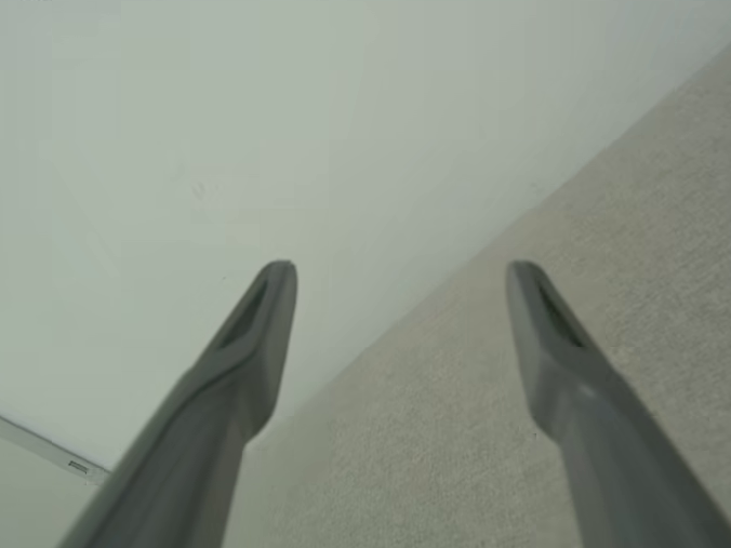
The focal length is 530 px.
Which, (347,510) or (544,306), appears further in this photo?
(347,510)

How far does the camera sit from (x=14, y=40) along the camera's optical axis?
0.596m

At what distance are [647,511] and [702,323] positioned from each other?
199mm

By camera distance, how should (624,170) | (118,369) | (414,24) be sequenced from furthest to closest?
(118,369) > (414,24) > (624,170)

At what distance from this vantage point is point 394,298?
2.373 ft

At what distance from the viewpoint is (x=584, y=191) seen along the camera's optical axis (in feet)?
1.234

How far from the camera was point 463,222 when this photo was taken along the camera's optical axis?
0.636 m

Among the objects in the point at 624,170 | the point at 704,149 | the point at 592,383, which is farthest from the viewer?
the point at 624,170

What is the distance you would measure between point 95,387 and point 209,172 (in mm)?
511

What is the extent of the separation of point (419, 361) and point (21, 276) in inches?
27.10

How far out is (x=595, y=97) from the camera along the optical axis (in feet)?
1.726

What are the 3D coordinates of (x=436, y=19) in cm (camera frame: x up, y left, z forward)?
(25.4, -7.0, 50.9)

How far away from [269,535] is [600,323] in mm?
344

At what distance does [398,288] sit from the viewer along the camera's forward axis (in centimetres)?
71.1

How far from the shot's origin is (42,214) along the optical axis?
740mm

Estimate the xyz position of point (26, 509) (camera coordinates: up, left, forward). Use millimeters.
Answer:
(-426, 612, 986)

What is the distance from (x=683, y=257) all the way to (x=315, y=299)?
544 millimetres

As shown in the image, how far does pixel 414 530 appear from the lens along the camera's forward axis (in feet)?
1.008

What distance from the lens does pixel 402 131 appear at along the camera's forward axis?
22.94 inches

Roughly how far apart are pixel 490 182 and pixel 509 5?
0.189 meters

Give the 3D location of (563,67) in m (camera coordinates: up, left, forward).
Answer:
(0.210, -0.202, 0.514)

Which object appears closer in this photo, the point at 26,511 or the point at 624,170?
the point at 624,170
